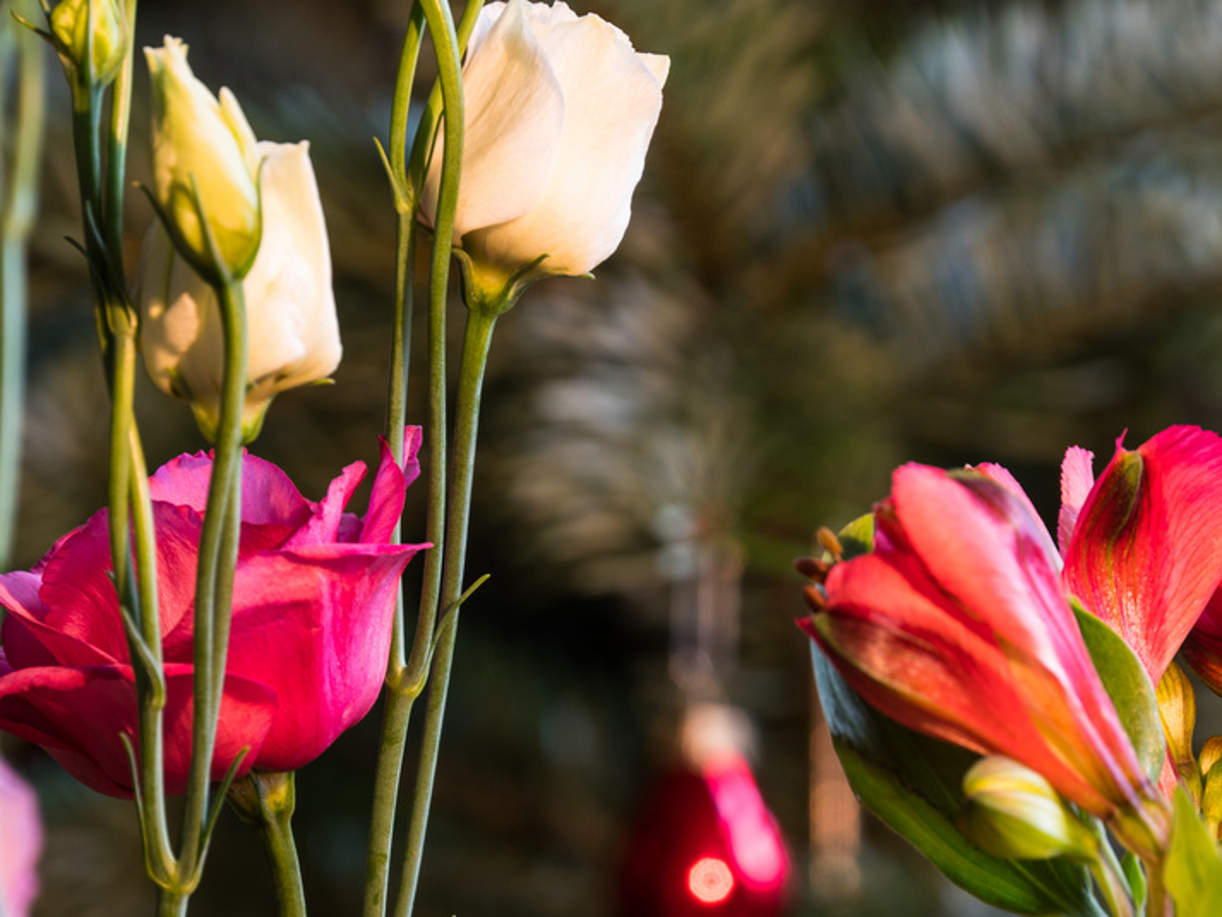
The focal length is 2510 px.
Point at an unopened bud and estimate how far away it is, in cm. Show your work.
Pixel: (203, 170)
Edge pixels: (172, 36), (230, 278)
Size in the image = √((230 - 172)² + (278 - 36)²) = 249 px
Actual size ≈ 3.0 cm
Distance from the camera = focal length · actual size / size in the image = 2510 · 3.0 / 249 = 30.2 cm
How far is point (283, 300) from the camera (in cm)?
33.4
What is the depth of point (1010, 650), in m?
0.311
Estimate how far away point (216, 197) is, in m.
0.300
